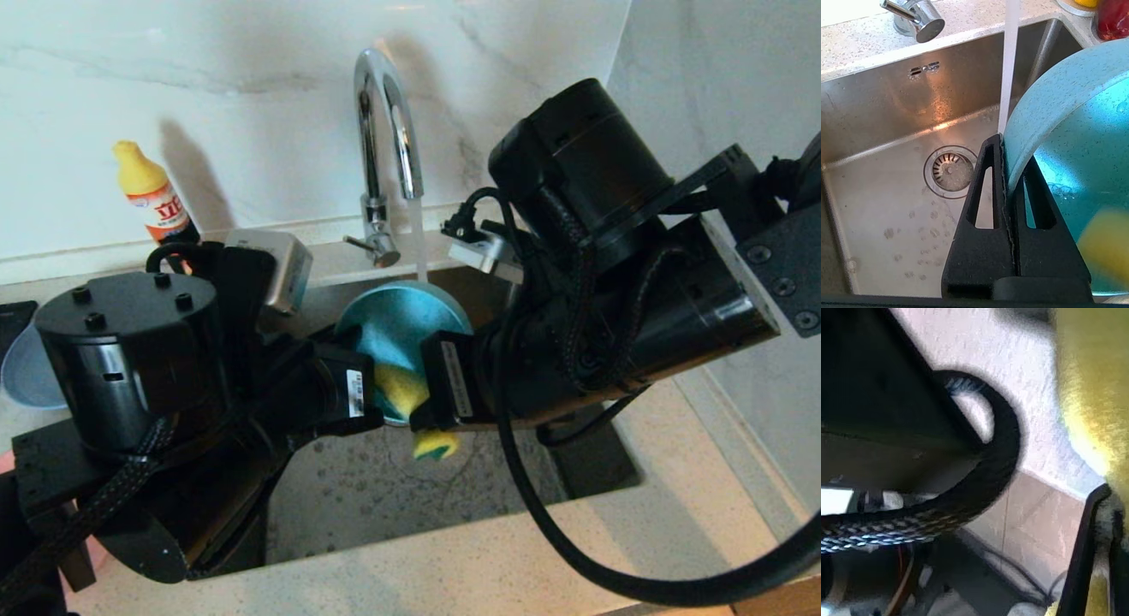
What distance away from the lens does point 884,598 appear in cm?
55.0

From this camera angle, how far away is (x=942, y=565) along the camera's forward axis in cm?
54.8

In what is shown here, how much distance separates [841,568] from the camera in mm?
512

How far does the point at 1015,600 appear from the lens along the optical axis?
1.599 ft

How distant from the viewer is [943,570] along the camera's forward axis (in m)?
0.546

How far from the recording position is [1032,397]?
39.7cm

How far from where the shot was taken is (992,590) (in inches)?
19.93
